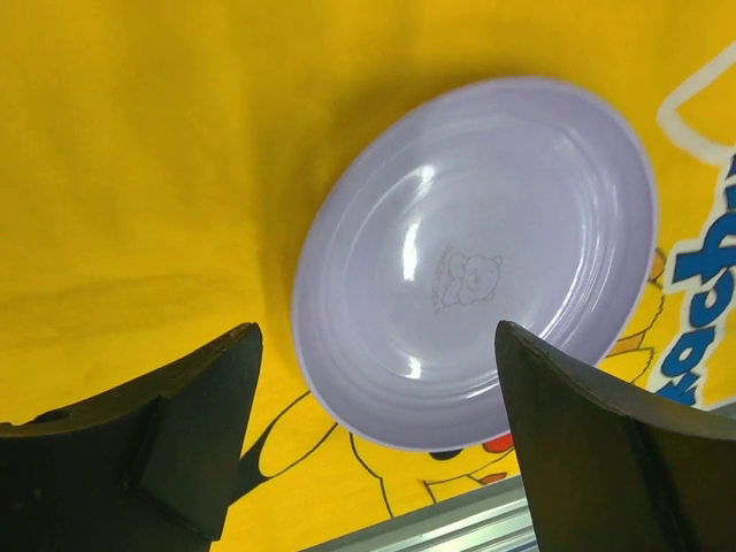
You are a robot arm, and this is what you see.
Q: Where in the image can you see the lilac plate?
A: (472, 253)
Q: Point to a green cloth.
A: No green cloth in view, so I can't say.
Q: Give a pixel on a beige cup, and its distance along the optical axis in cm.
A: I don't see the beige cup anywhere in the frame.
